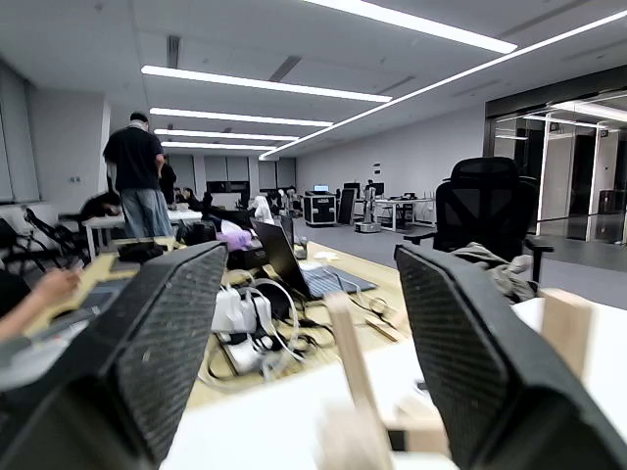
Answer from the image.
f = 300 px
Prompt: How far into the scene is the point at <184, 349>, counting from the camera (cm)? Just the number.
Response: 7.2

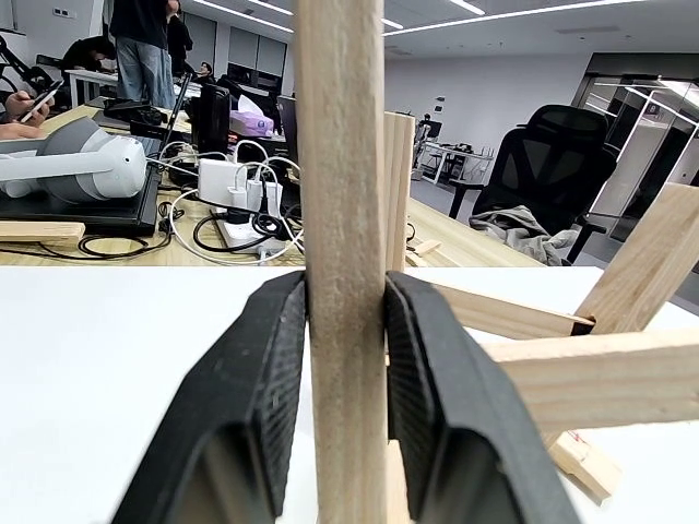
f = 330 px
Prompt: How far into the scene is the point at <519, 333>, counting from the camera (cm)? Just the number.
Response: 20.9

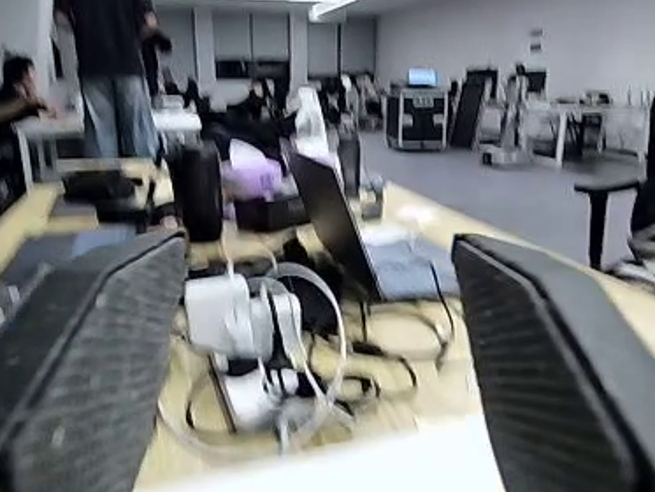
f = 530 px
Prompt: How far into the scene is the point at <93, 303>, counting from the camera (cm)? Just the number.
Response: 6.9

